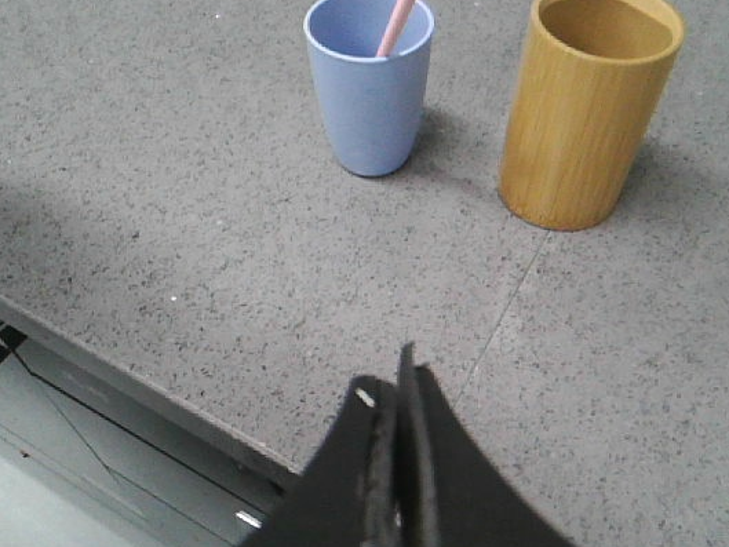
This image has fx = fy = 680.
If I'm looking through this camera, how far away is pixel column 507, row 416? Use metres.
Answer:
roughly 0.361 metres
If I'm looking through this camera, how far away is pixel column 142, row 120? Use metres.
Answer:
roughly 0.514 metres
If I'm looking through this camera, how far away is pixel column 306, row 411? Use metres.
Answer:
roughly 0.366 metres
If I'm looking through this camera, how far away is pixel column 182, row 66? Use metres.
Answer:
roughly 0.555 metres
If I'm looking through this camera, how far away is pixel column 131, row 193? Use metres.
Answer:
roughly 0.467 metres
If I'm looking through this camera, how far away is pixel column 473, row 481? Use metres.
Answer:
roughly 0.080 metres
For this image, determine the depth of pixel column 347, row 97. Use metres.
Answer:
roughly 0.405 metres
